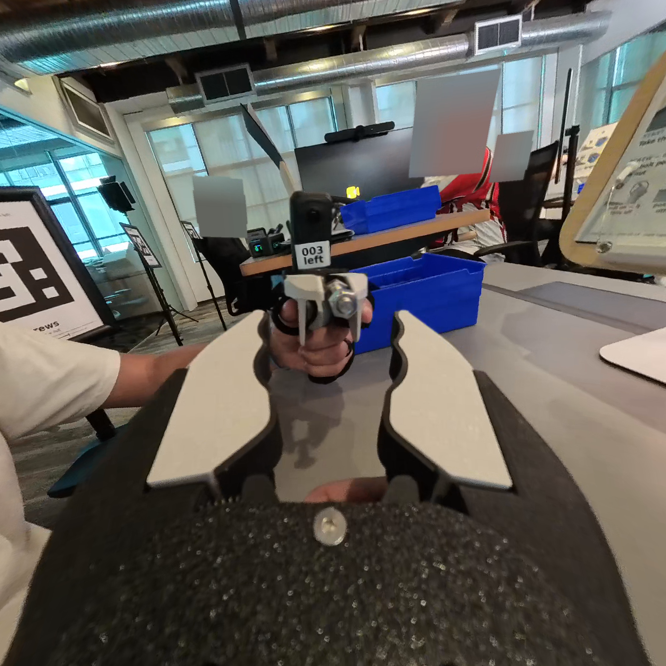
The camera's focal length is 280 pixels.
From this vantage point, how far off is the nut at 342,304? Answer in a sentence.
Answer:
I'd say 16.9 cm.
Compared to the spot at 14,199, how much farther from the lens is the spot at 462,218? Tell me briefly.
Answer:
About 30.2 cm further away.
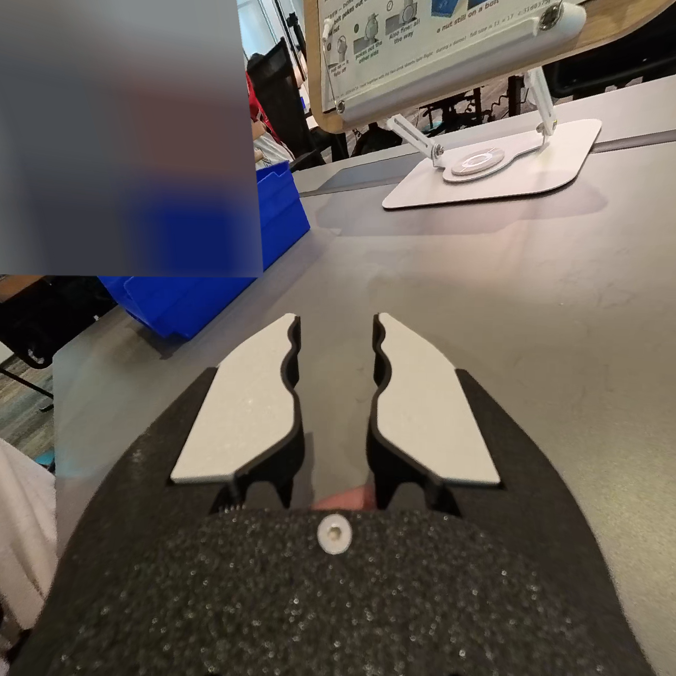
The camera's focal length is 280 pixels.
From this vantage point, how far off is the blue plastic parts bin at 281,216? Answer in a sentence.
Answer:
I'd say 42.8 cm.
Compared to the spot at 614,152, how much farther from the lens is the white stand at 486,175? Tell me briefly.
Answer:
About 6.7 cm further away.
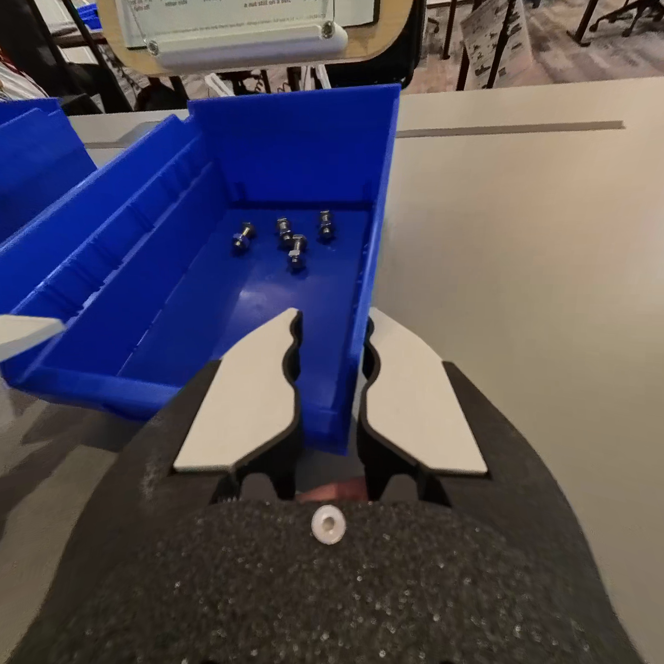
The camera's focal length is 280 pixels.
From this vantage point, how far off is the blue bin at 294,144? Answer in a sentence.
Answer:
I'd say 28.6 cm.
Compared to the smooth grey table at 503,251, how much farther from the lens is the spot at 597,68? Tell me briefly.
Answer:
About 207.3 cm further away.
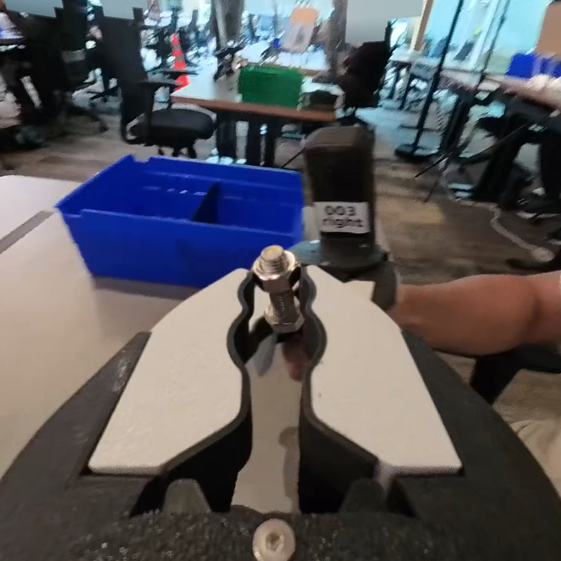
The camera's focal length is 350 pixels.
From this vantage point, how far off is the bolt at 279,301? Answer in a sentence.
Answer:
I'd say 13.5 cm.
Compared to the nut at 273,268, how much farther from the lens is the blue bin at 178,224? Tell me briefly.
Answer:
About 27.8 cm further away.
